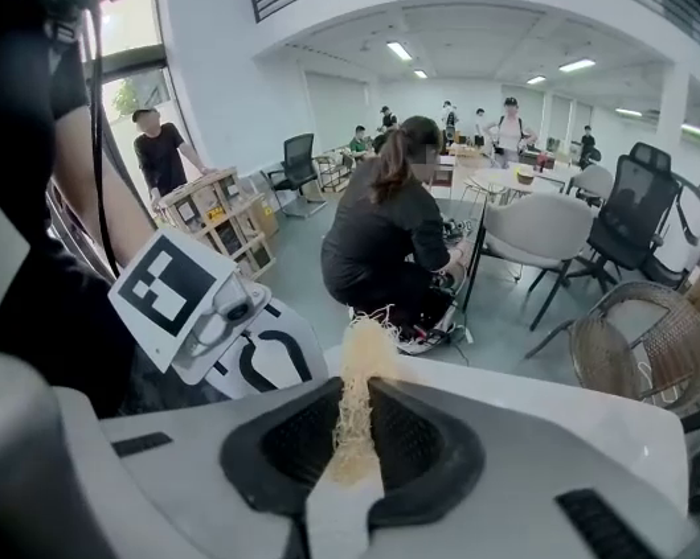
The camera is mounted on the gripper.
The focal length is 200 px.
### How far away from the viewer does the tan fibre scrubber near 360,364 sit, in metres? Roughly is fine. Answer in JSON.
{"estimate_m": 0.11}

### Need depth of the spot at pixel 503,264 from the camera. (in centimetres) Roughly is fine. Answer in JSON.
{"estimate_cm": 126}

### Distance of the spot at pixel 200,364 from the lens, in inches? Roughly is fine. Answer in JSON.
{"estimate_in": 5}

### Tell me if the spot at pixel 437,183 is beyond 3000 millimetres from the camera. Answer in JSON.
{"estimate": false}

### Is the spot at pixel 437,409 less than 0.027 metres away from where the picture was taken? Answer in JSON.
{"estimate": false}

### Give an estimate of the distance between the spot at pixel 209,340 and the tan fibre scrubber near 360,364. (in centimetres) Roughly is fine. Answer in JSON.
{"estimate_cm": 11}

